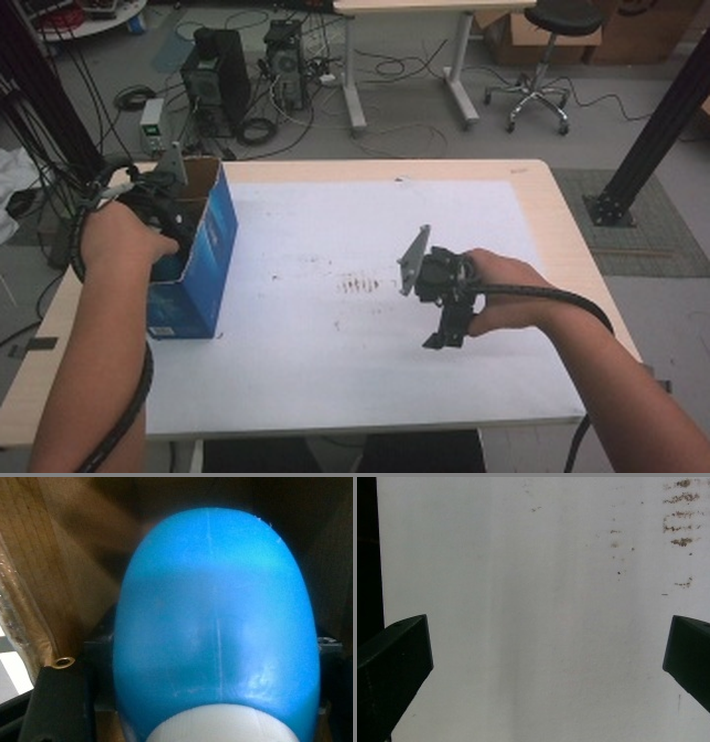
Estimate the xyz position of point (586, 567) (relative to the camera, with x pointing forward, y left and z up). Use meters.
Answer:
(0.190, -0.041, 0.032)

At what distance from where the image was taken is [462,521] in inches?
7.19

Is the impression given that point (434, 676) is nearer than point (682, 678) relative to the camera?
No

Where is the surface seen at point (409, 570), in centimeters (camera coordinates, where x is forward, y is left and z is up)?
(18.2, 9.7, 3.0)

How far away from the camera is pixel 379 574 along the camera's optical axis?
0.19 metres

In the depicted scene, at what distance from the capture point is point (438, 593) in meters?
0.18

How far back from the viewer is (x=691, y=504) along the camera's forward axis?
19.2 centimetres

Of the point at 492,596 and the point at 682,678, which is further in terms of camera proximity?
the point at 492,596

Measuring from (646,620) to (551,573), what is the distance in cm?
8.5

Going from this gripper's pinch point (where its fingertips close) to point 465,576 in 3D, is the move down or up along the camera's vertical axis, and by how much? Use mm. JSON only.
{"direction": "up", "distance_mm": 32}

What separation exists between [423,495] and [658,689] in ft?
0.79

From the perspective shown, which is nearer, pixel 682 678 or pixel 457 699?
pixel 682 678

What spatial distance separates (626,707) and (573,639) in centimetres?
7.1

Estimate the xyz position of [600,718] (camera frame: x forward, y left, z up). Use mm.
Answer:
(197, -54, -89)

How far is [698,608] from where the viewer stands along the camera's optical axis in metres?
0.20

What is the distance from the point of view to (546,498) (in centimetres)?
18.5

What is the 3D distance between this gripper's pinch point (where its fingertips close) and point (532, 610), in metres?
0.08

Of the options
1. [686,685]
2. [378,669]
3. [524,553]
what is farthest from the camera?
[524,553]

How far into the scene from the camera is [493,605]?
18.8cm

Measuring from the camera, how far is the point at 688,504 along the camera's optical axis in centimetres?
19.2

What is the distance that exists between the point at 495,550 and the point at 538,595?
4.9 centimetres

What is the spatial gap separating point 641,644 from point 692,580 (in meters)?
0.07

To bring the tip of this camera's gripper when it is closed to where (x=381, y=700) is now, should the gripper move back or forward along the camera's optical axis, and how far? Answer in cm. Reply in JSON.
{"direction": "back", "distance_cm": 5.0}

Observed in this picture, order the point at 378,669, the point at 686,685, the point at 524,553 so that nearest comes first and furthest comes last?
the point at 378,669, the point at 686,685, the point at 524,553

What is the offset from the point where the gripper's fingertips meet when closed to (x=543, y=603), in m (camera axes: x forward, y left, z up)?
(0.077, -0.004, 0.011)

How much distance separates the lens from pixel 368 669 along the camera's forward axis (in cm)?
5.9

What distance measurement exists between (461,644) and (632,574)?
0.479ft
